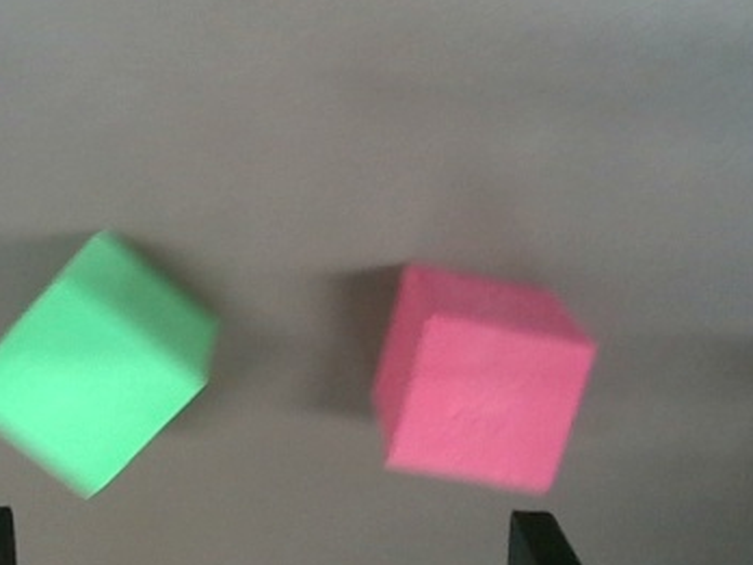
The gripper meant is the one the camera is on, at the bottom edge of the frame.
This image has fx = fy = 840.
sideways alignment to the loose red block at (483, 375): 7.0 centimetres right
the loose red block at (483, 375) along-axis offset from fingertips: 13.2 centimetres
